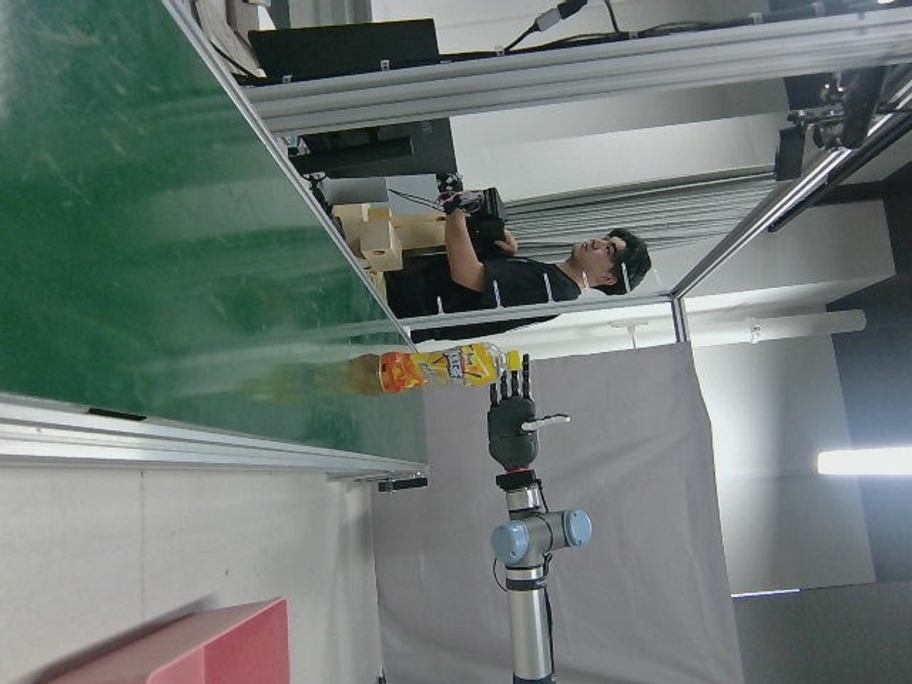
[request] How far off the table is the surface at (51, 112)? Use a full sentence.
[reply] The surface at (51, 112) is 0.0 inches above the table.
